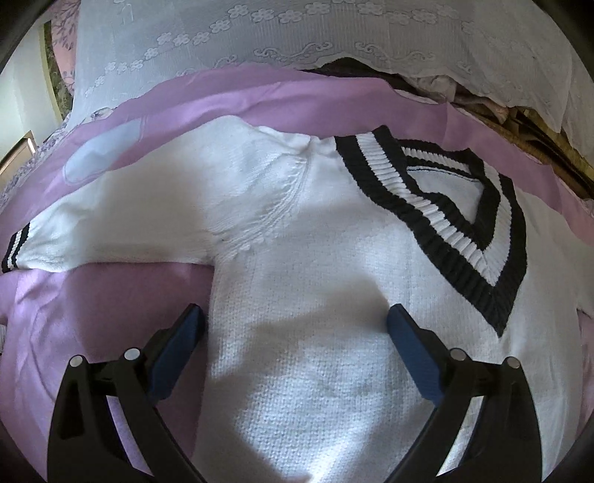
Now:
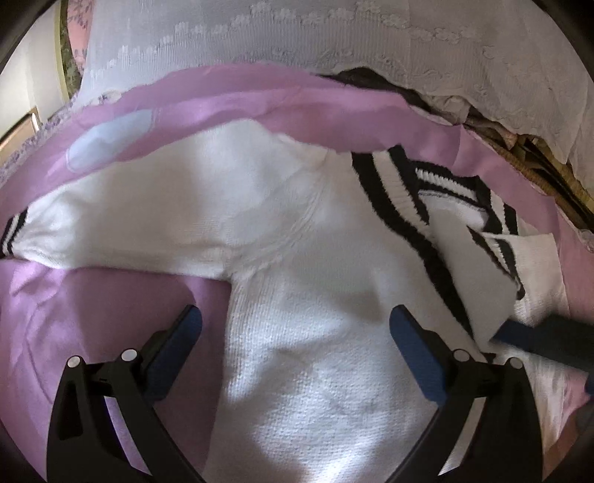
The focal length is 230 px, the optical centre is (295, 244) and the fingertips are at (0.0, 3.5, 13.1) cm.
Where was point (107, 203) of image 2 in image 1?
[102, 207]
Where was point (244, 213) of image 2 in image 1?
[227, 200]
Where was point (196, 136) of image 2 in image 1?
[182, 136]
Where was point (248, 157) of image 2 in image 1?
[230, 149]
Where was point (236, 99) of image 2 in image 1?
[220, 100]
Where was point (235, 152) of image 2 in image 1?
[218, 147]
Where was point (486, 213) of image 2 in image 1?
[481, 183]
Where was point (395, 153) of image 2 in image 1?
[381, 133]
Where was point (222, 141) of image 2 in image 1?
[206, 137]
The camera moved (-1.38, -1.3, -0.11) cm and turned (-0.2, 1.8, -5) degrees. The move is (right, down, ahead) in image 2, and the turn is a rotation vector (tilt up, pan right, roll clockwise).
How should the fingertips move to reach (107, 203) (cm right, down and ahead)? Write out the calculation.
Match in image 1: (102, 207)
Lens distortion: too large to triangulate
Depth ≈ 13.7 cm
Right of the camera ≈ -15.2 cm
Down from the camera ≈ -3.4 cm
From the fingertips = (right, down, depth) − fingertips = (-15.2, -3.4, 13.7) − (0.0, 3.5, 13.1) = (-15.2, -6.9, 0.6) cm
Between the fingers? no
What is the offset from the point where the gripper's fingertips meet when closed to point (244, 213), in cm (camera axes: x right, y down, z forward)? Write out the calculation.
Match in image 1: (227, 200)
Lens distortion: too large to triangulate
Depth ≈ 14.3 cm
Right of the camera = (x − centre x) × depth ÷ focal length = (244 − 295) × 14.3 ÷ 230 = -3.2 cm
Down from the camera = (y − centre y) × depth ÷ focal length = (213 − 244) × 14.3 ÷ 230 = -1.9 cm
From the fingertips = (right, down, depth) − fingertips = (-3.2, -1.9, 14.3) − (0.0, 3.5, 13.1) = (-3.2, -5.4, 1.2) cm
Between the fingers? no
